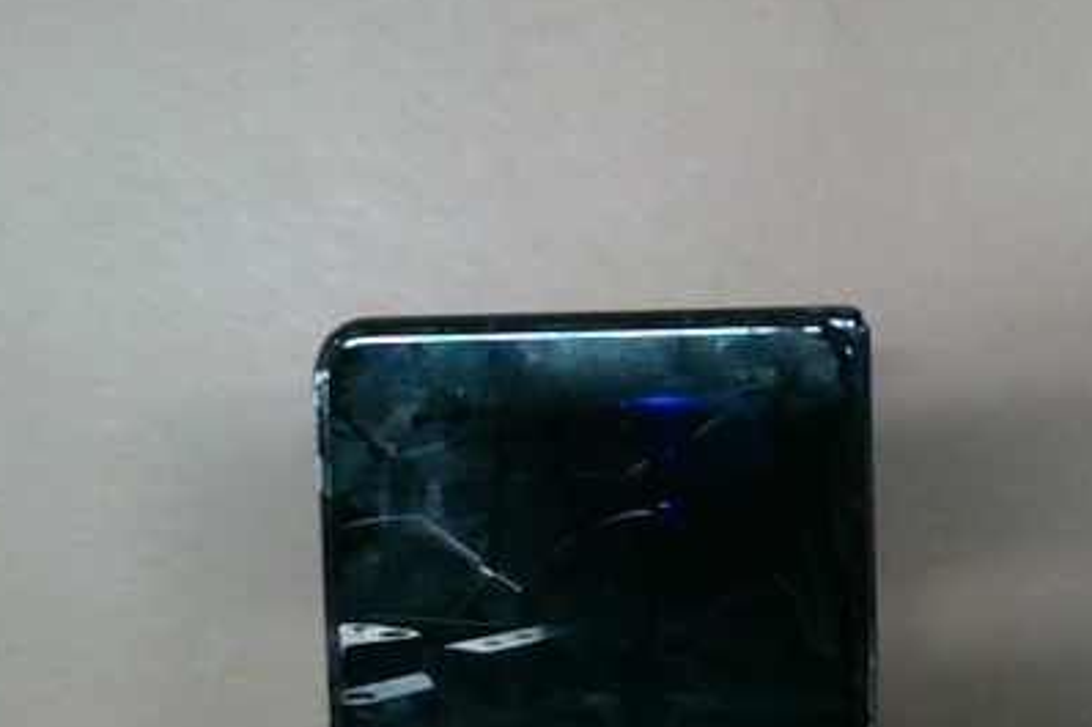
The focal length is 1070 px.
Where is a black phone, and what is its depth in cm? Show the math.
Location: (599, 519)
Edges: (330, 680), (874, 668)
Size in pixels = sqrt((874 - 330)**2 + (680 - 668)**2) = 544 px
Physical size ~ 6.8 cm
Distance from the camera = focal length * physical size / size in pixels = 1070 * 6.8 / 544 = 13.4 cm
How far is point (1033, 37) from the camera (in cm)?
19.5
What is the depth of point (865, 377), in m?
0.130
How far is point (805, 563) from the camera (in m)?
0.129
